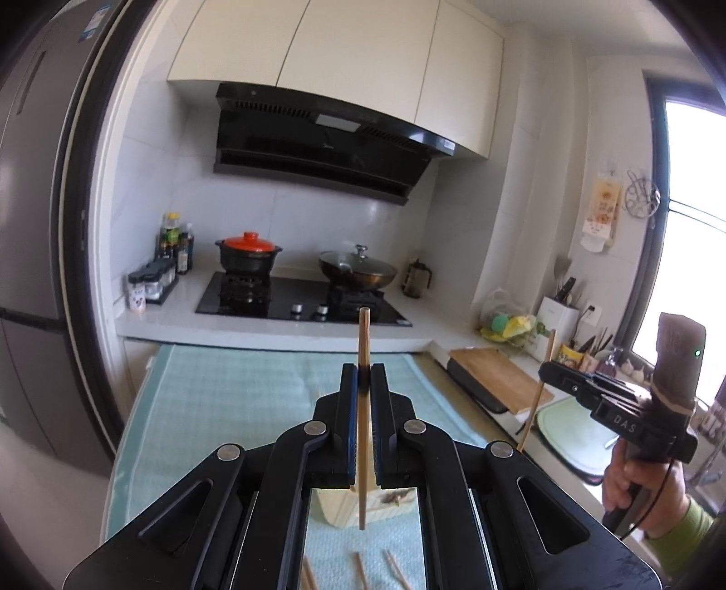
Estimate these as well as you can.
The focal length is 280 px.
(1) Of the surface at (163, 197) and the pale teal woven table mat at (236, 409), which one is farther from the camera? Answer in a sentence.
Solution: Between the pale teal woven table mat at (236, 409) and the surface at (163, 197), the more distant from the lens is the surface at (163, 197).
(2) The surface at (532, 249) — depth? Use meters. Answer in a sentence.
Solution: Relative to the camera, the surface at (532, 249) sits at a depth of 0.995m.
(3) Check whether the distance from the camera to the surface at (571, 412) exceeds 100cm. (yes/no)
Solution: no
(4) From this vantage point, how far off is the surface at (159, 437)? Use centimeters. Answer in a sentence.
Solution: The camera is separated from the surface at (159, 437) by 38.0cm.
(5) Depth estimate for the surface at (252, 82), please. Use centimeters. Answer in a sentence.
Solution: Relative to the camera, the surface at (252, 82) sits at a depth of 62.7cm.
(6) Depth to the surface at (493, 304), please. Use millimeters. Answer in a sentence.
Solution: The surface at (493, 304) lies at roughly 1054mm from the camera.
